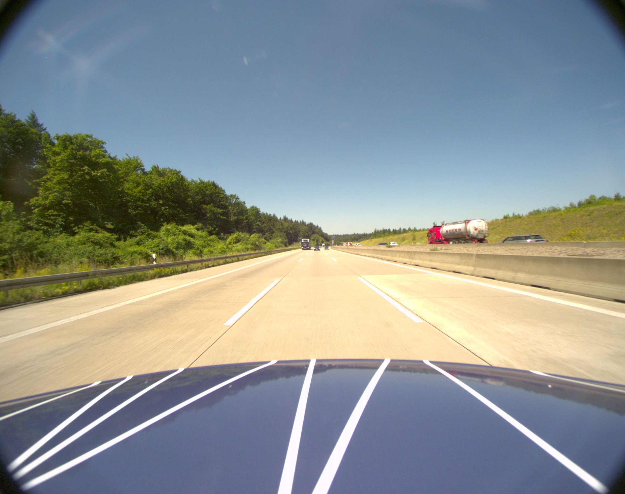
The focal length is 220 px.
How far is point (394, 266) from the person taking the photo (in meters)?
15.0

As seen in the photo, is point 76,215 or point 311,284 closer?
point 311,284

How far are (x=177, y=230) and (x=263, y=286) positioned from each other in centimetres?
2552

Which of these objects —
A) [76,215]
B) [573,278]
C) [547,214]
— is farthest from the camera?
[547,214]

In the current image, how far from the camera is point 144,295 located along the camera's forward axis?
27.0ft

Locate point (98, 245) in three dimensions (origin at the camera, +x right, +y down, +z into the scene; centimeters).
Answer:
(-1444, -24, 1474)

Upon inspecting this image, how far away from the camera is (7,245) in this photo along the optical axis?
10107mm

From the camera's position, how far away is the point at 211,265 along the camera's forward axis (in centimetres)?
1888

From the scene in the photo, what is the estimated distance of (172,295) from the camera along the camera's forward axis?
800 cm

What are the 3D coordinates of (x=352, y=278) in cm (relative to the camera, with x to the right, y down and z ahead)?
(187, 139, 1043)

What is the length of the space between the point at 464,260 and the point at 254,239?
39426 millimetres

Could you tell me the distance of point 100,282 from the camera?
868cm

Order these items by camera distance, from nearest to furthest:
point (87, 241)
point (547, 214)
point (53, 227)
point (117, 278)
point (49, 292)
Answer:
point (49, 292) < point (117, 278) < point (87, 241) < point (53, 227) < point (547, 214)

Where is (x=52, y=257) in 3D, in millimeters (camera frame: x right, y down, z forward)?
(-14948, 476, 12553)

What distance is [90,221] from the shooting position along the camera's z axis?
2639cm

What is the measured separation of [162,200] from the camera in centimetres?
4164

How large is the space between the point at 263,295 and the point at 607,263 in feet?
31.0

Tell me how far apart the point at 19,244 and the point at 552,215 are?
56419 mm

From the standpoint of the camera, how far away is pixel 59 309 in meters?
6.51

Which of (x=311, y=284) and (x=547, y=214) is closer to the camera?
(x=311, y=284)

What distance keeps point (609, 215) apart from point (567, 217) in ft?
16.0

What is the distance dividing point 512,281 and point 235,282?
11.4m

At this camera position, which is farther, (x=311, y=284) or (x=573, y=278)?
(x=311, y=284)
